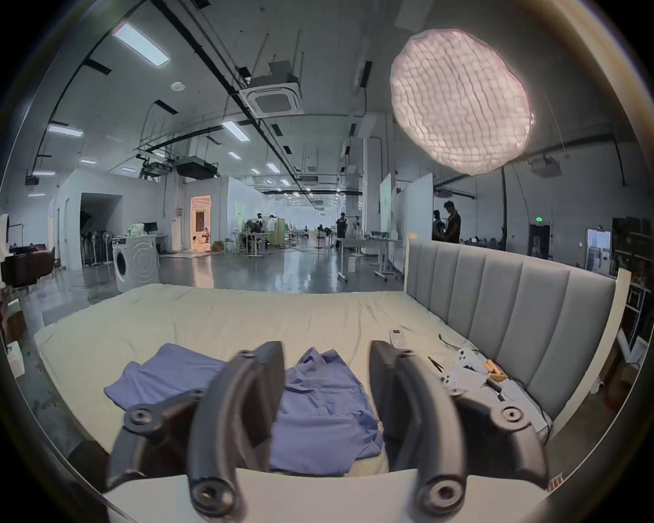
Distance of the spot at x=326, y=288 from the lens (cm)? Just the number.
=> 298.6
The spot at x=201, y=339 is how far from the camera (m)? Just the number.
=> 0.576
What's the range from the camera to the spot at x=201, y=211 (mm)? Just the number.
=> 6549
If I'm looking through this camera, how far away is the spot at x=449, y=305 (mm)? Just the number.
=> 716
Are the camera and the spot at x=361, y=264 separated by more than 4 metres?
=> yes
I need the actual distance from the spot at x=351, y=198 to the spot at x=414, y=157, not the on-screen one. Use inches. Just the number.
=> 125.2
